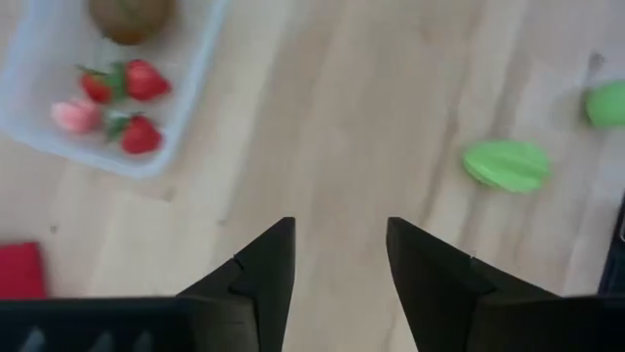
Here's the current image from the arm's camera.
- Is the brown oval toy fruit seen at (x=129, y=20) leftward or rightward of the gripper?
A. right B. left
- B
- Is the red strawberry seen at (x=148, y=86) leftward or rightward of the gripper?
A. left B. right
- A
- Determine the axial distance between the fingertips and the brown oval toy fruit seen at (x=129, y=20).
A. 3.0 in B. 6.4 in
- B
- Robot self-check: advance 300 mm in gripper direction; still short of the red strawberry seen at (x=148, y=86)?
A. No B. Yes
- A
